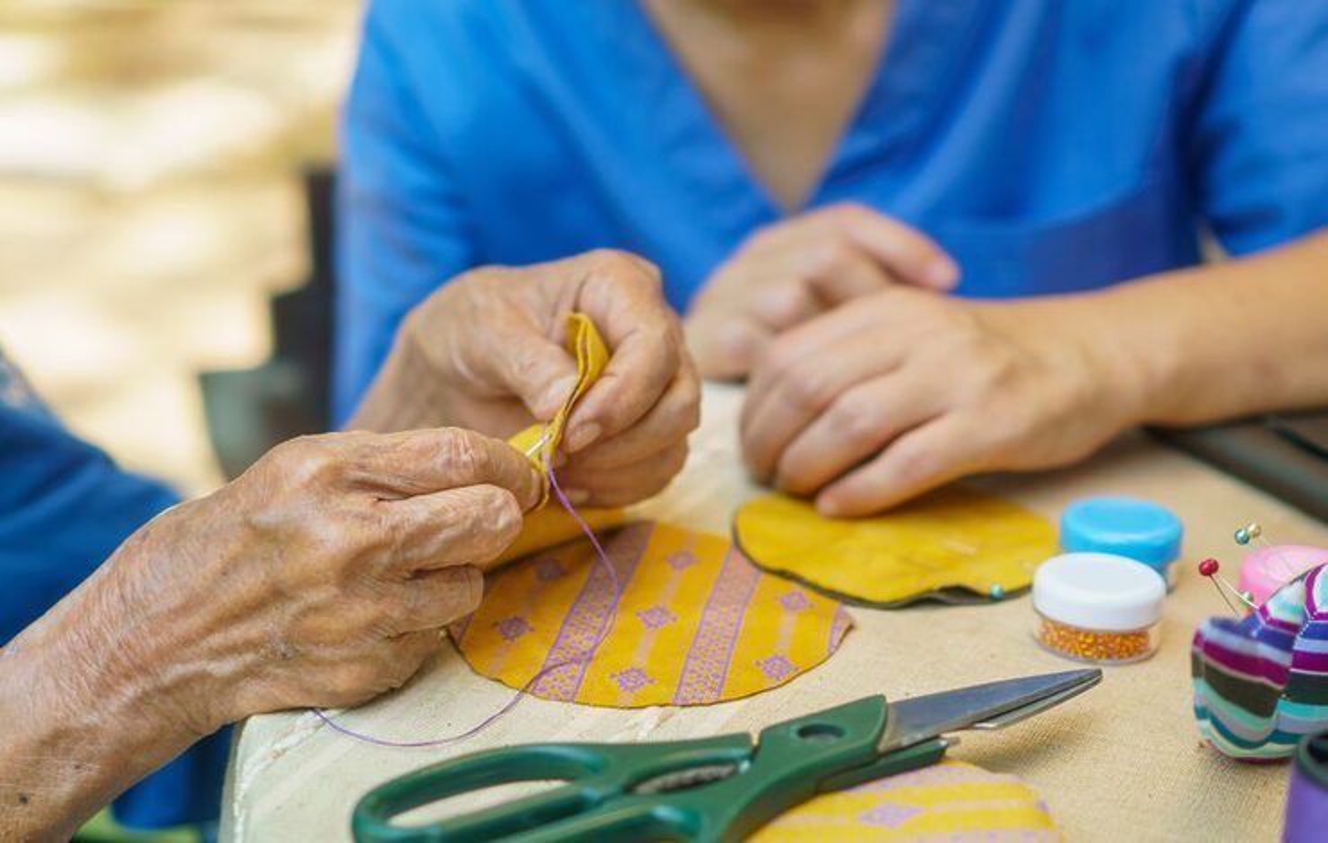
Question: Give your best guess for how wide the jar of orange beads seen at 1099,607 is. Give it in centimeters.
Answer: 3.3 centimeters

Question: How long is the yellow felt shape seen at 652,623 please, in centimeters?
Answer: 10.8 centimeters

Question: Find the distance between the yellow felt shape seen at 652,623 and the jar of orange beads seen at 1099,607. Give it in centimeters.
Answer: 11.9 centimeters

Question: What size is the plastic jar with blue lid seen at 1124,531 along its longest edge, in centimeters?
Answer: 3.4 centimeters

